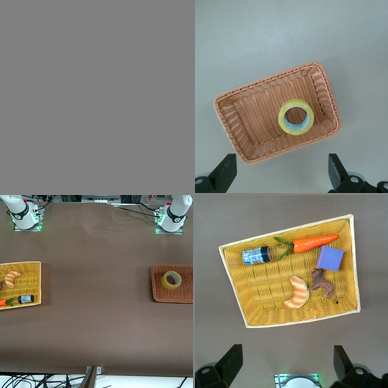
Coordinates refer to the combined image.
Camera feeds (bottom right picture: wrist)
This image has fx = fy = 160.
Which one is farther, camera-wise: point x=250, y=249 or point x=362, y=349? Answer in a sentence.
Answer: It would be point x=362, y=349.
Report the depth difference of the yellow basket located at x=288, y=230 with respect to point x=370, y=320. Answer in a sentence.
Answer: That's about -0.124 m.
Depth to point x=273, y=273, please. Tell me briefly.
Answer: Approximately 0.535 m.
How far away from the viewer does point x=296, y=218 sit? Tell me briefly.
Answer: 0.478 m, roughly.
